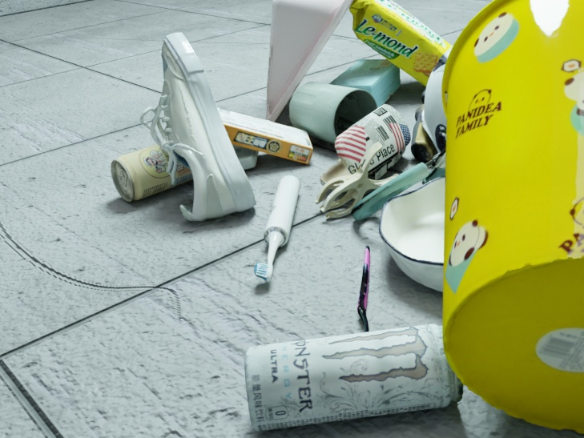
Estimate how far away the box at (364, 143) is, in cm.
90.9
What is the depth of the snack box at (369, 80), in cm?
121.2
